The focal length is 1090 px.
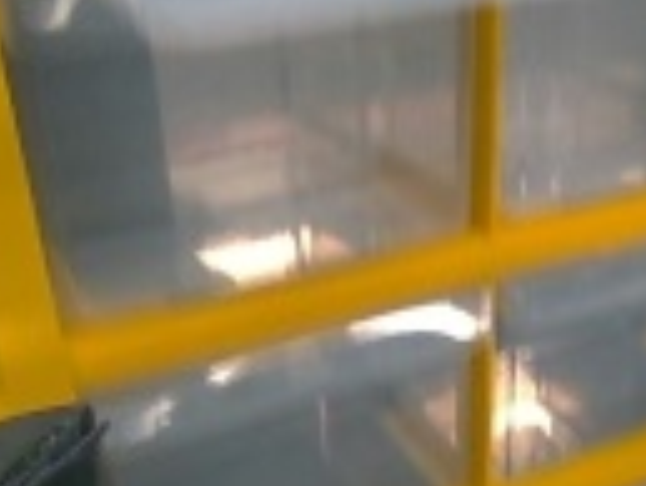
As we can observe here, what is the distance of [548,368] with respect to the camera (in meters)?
0.345

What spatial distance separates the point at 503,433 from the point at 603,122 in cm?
10.3

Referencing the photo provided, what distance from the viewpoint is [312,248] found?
0.289 metres

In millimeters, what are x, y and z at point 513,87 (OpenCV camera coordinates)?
(52, -42, 299)

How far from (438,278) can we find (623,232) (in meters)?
0.066

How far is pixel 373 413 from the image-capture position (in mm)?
319

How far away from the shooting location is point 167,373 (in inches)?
10.82

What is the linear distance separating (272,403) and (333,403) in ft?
0.094

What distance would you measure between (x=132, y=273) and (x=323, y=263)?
0.050 metres

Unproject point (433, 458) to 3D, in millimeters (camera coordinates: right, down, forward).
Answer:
(35, 68, 336)

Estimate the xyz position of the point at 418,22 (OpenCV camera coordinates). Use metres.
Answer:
(0.025, -0.054, 0.279)

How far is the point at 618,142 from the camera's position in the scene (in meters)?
0.323

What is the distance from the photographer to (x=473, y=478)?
1.128ft

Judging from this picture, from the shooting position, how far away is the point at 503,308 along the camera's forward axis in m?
0.315

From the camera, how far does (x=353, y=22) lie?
0.272 metres

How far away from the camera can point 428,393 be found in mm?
324
